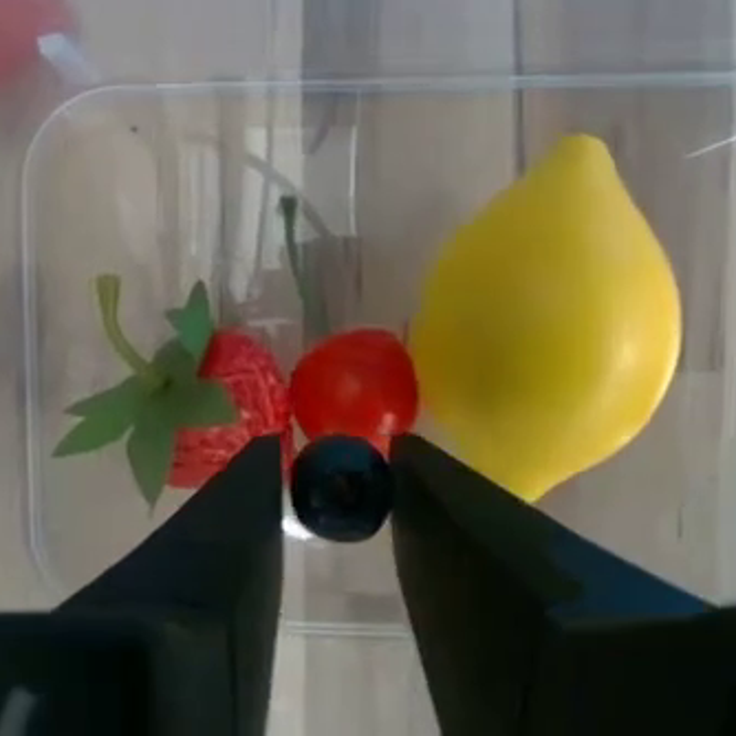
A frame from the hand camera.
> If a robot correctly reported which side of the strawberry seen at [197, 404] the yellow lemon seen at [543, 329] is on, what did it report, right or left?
right
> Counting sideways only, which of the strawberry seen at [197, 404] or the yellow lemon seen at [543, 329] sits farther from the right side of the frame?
the strawberry
